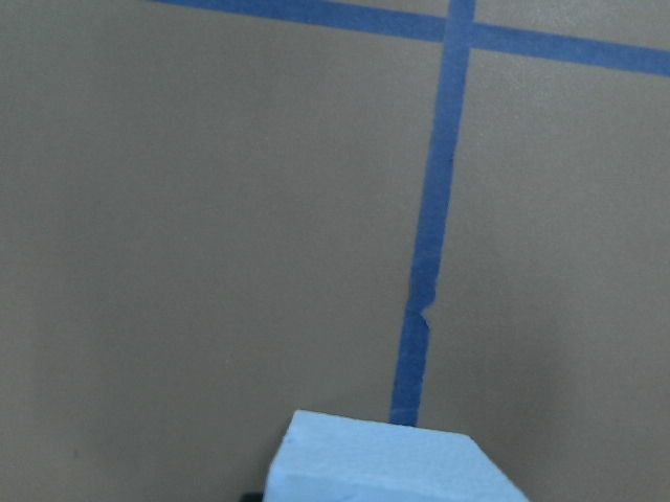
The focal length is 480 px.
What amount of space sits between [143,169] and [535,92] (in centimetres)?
14.4

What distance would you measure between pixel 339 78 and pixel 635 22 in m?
0.112

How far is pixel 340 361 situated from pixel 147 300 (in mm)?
71

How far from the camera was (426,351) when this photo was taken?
0.546ft

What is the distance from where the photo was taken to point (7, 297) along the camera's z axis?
168 mm

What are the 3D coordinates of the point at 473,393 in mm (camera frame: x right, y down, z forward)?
(47, 50, 165)

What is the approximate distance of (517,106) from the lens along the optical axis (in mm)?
175

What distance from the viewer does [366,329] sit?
16.7 centimetres

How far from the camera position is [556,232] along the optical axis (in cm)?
17.0

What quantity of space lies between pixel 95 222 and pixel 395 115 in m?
0.113

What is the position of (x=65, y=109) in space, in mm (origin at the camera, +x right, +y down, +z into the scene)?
(-98, -51, 175)

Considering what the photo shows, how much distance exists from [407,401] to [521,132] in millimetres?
104

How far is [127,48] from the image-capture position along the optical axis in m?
0.177

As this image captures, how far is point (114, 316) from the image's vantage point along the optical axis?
16.8 centimetres

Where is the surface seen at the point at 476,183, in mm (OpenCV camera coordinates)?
(50, -23, 172)

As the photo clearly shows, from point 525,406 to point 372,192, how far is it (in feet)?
0.296

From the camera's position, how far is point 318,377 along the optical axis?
0.166 metres

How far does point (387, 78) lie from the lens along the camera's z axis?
6.92 inches
